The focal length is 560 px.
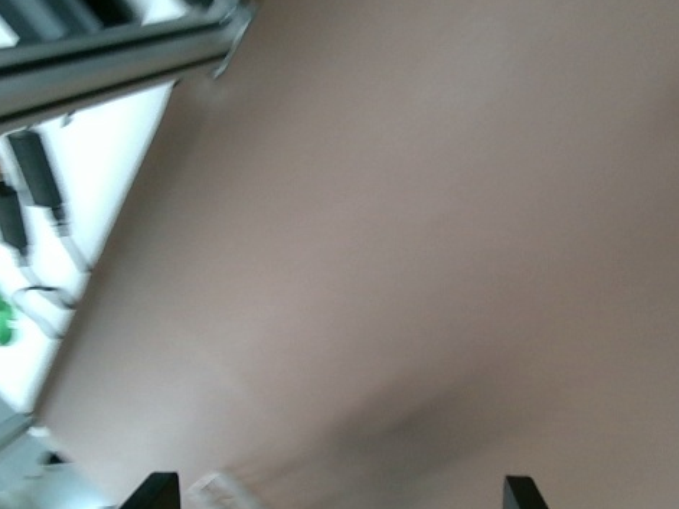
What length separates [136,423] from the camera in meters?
1.10

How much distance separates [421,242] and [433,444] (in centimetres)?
29.7

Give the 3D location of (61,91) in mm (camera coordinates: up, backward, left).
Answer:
(111, -404, 190)

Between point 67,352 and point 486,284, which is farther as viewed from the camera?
point 67,352

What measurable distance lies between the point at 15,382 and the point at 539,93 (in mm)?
1305

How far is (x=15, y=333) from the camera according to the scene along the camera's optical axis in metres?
1.17

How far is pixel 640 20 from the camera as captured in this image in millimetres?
395

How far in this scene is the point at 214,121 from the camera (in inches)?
25.23

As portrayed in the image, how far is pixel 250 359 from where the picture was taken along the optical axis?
32.32 inches

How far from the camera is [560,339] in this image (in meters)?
0.55

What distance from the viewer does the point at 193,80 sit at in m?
0.62

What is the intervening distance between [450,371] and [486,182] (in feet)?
0.79

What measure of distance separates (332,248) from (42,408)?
1.00 meters

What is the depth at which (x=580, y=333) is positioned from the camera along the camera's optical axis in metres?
0.53

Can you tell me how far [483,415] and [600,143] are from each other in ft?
1.15

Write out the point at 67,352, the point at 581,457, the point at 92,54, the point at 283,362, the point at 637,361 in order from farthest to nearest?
the point at 67,352 > the point at 283,362 > the point at 581,457 > the point at 637,361 > the point at 92,54

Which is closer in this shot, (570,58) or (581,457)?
(570,58)

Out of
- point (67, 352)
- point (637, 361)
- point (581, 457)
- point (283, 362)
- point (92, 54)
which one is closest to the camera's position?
point (92, 54)

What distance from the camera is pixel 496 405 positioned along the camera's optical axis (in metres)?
0.63

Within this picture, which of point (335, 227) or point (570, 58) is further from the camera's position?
point (335, 227)

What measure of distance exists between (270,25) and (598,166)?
33.1cm

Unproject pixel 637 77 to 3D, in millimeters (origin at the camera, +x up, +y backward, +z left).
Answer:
(135, -411, -226)

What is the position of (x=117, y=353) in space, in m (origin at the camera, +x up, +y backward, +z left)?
(-0.177, -1.008, 0.390)
